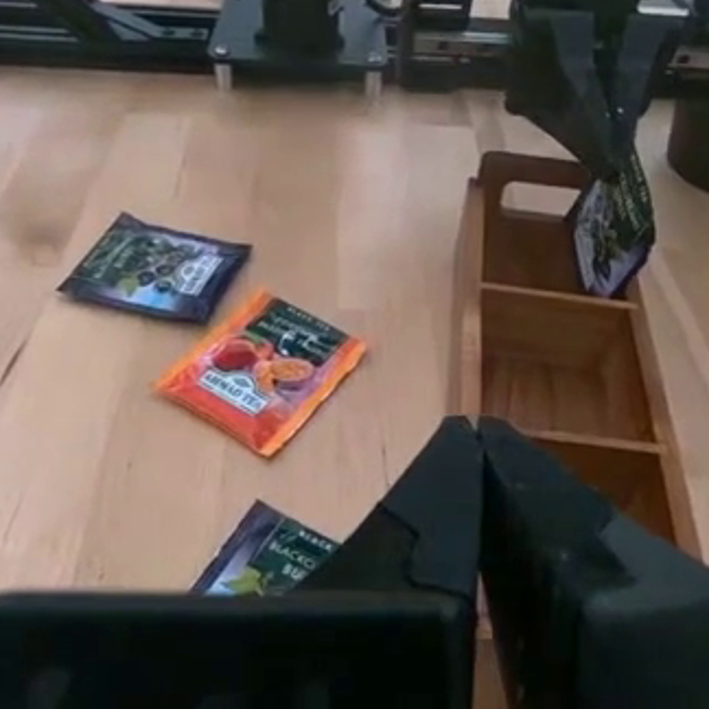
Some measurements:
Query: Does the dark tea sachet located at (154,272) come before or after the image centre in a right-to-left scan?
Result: After.
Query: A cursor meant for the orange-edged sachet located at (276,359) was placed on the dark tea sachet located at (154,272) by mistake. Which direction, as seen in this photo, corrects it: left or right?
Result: Right.
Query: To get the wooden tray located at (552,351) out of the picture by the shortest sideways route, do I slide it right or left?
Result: Right.
